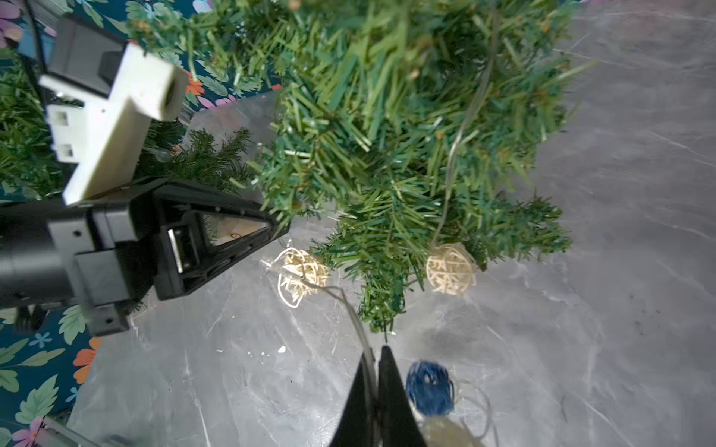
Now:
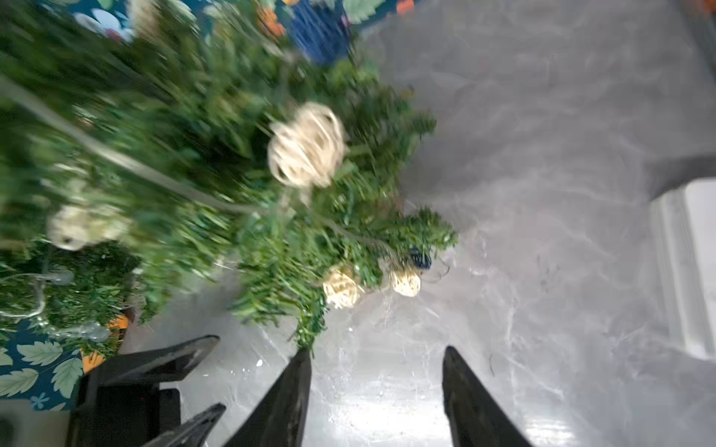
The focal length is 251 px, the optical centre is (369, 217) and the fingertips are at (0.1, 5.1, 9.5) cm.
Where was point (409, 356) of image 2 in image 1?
[460, 376]
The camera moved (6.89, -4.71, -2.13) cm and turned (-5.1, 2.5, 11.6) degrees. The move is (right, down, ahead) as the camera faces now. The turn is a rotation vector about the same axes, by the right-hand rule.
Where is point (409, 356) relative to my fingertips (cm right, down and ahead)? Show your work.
Same point in image 1: (460, 376)
Lens distortion: small
With the camera's turn undone = (460, 376) rotated by (5.1, -2.5, -11.6) degrees = (470, 325)
Shift in x = 470 - 409 = 61 px
Pixels from centre = 470 - 369 = 101 px
Depth = (focal length * move right - pixels from centre * move ahead) / shift = (251 * 6.89 - 101 * (-2.13)) / 61 = (1729.39 - (-215.13)) / 61 = 1944.52 / 61 = 31.9 cm
Right of the camera ≈ 5.1 cm
Down from the camera ≈ 16.6 cm
From the fingertips = (right, down, depth) - fingertips = (5.1, 16.6, 31.9) - (0.1, 5.1, 9.5) = (5.0, 11.5, 22.4) cm
Between the fingers? no
